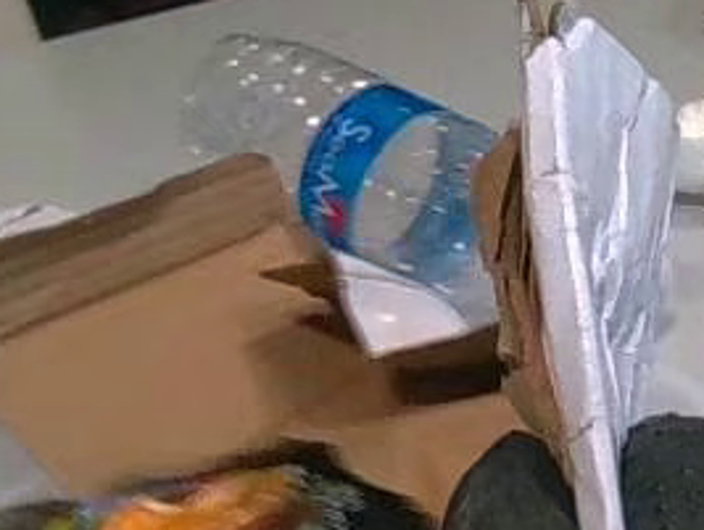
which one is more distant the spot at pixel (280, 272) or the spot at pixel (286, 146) The spot at pixel (286, 146).
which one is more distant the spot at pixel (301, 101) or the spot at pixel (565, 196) The spot at pixel (301, 101).
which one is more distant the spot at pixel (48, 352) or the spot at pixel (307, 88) The spot at pixel (307, 88).
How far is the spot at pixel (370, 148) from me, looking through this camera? 27.5 cm.
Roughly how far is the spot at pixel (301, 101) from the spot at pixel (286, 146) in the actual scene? 1.3 cm.
